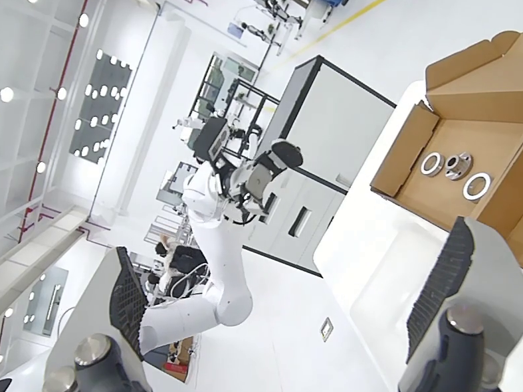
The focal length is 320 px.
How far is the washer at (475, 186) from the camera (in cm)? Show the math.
Physical size ≈ 5.4 cm
Edge pixels: (464, 198), (488, 174)
Size in the image = √((488 − 464)² + (198 − 174)²) = 34 px
Depth = focal length × physical size ÷ size in the image = 320 × 5.4 ÷ 34 = 50.8 cm
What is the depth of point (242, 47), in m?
5.602
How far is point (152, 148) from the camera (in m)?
5.697
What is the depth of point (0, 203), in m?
4.606
